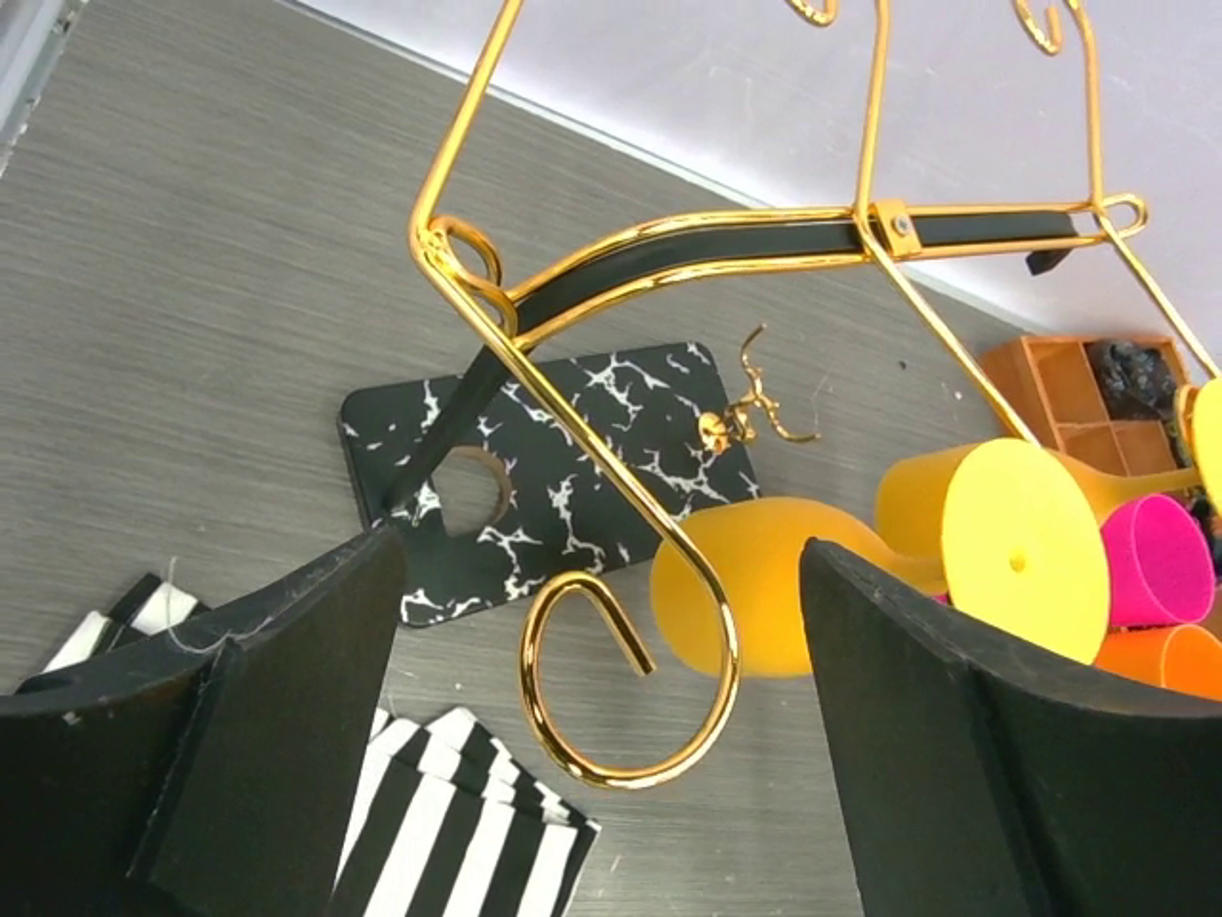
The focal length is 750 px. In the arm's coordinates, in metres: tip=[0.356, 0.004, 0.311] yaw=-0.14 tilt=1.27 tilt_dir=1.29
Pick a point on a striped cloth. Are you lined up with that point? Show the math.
Striped cloth: pixel (455, 835)
Spot straight below the gripper: (374, 666)
Error right in the image ~ 0.049 m
Error up in the image ~ -0.083 m
Image right, in the arm's axes = (cos(yaw), sin(yaw)) = (cos(-0.14), sin(-0.14)) = (0.990, -0.140)
Image up, in the arm's axes = (-sin(yaw), cos(yaw)) = (0.140, 0.990)
Move = error right * image right + error up * image up = 0.049 * (0.990, -0.140) + (-0.083) * (0.140, 0.990) = (0.037, -0.089) m
New position = tip + move = (0.356, 0.004) + (0.037, -0.089) = (0.393, -0.085) m
Length of the move = sqrt(0.037**2 + (-0.089)**2) = 0.096 m
Lined up (within 0.02 m)? 0.096 >= 0.02, so no
